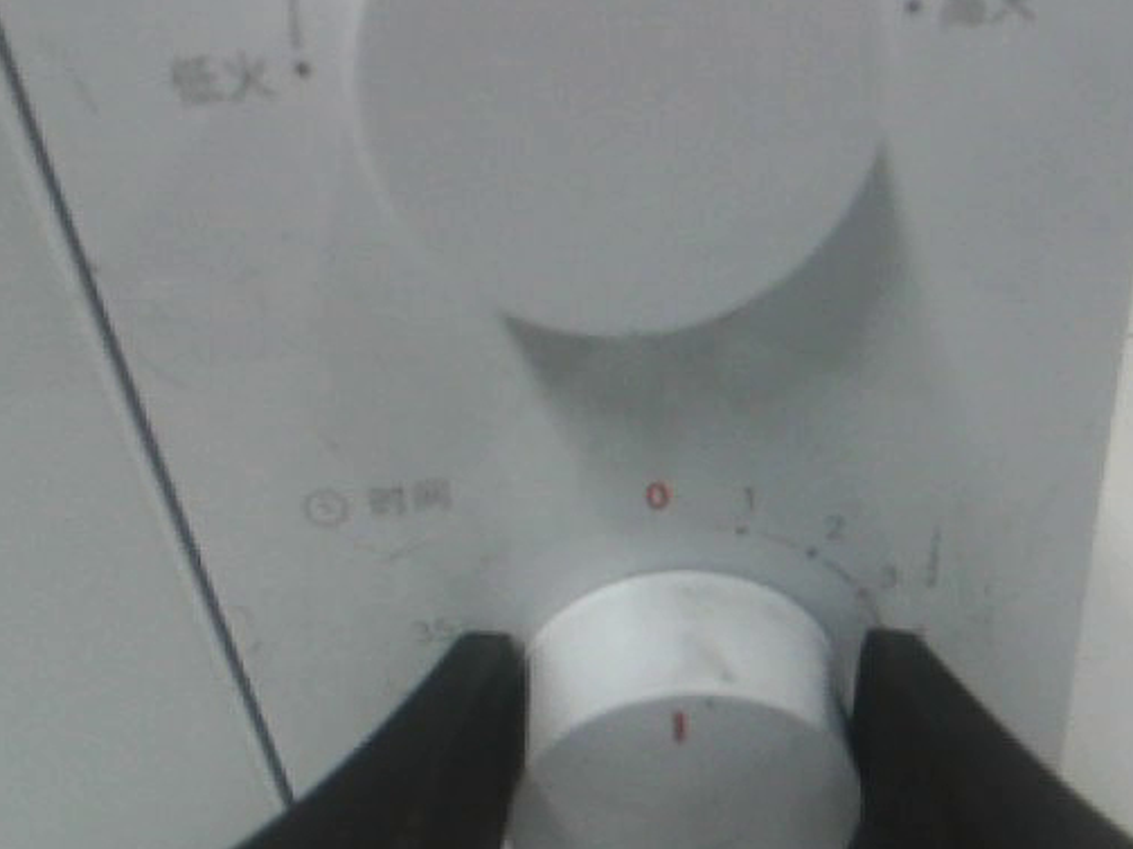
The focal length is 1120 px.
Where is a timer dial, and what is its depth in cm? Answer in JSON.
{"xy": [674, 660], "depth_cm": 10.8}
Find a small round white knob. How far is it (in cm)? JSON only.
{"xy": [674, 744], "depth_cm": 10.8}
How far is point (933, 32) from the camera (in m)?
0.09
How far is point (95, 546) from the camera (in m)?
0.11
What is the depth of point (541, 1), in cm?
7.2
